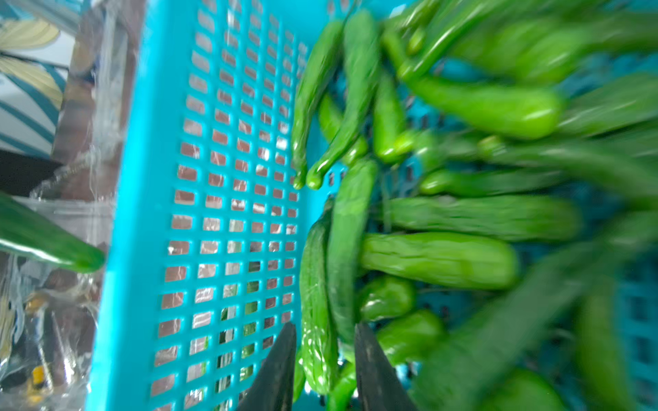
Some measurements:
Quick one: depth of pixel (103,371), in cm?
approx. 8.8 cm
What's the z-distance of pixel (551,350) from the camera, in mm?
approx. 102 mm
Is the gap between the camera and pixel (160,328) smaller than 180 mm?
yes
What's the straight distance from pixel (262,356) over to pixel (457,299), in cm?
approx. 11.7 cm
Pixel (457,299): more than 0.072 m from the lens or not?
yes
